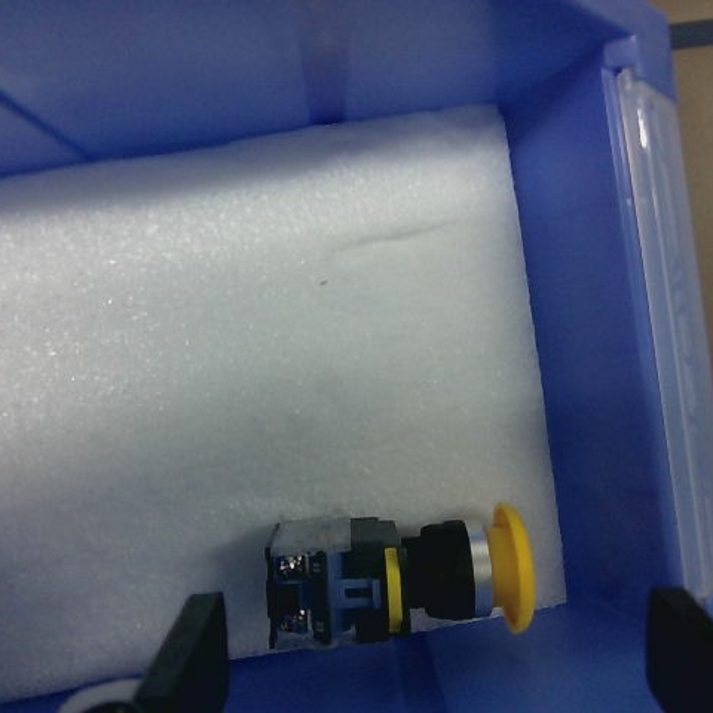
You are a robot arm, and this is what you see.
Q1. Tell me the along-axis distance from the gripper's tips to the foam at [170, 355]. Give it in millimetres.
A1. 69 millimetres

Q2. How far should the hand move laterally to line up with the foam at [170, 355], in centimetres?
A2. Left: 8.0 centimetres

